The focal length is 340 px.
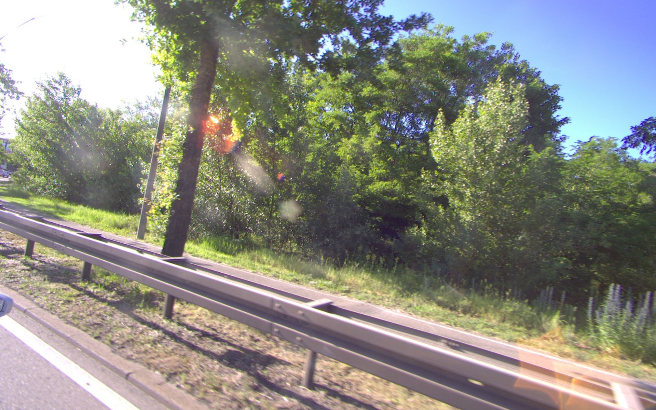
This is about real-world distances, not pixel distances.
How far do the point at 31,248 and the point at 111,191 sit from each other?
18.6 m

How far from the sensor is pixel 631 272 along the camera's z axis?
9313mm

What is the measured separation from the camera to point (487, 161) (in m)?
9.68

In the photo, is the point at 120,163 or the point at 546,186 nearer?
the point at 546,186

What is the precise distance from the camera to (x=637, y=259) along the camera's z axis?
9.92 meters

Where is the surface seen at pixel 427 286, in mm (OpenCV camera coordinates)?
(2437, 1728, 8412)

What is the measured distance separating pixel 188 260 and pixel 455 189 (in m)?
7.61

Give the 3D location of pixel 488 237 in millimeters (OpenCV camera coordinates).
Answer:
(5119, 721, 10846)

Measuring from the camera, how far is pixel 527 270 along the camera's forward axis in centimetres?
927

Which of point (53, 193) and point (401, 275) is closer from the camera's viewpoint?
point (401, 275)

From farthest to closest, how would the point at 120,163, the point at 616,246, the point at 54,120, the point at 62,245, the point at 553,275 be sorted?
the point at 54,120 > the point at 120,163 > the point at 616,246 > the point at 553,275 > the point at 62,245

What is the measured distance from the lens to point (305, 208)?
10.9 metres

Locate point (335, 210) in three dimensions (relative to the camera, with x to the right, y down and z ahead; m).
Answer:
(0.18, -0.12, 10.52)

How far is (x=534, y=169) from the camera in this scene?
9396 mm

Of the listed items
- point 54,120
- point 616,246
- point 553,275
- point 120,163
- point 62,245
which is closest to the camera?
point 62,245

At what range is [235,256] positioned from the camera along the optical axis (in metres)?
10.4

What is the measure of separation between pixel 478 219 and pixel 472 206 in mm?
985

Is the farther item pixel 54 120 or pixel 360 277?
pixel 54 120

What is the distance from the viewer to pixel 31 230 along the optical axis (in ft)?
16.7

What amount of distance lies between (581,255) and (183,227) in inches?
465

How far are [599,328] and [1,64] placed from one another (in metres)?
18.5

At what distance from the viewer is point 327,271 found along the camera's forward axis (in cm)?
938

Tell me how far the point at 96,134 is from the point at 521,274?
23704 millimetres
